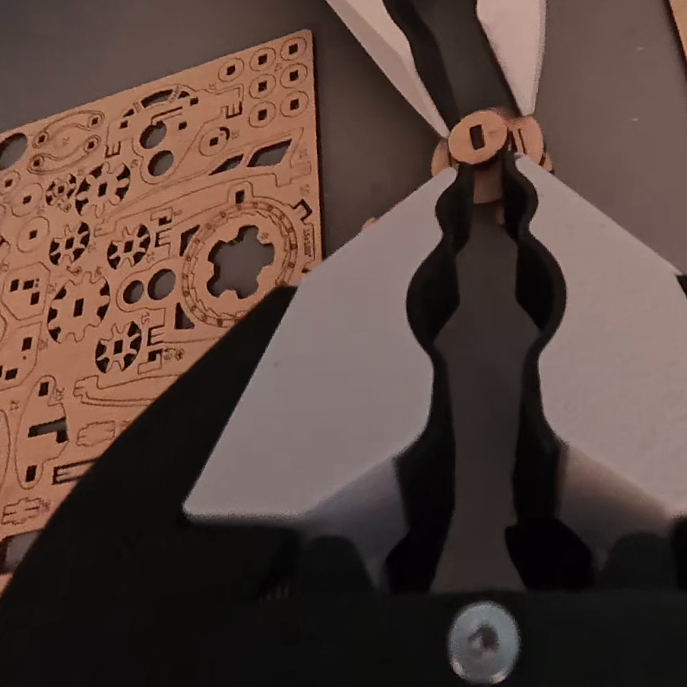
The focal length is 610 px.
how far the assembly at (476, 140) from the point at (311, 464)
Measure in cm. 10.3 cm
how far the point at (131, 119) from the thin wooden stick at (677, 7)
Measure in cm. 19.2 cm
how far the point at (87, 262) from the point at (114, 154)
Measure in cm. 4.1 cm
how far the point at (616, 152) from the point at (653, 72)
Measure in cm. 2.7 cm
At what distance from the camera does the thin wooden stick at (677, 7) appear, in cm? 14.3 cm
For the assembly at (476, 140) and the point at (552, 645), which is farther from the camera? the assembly at (476, 140)
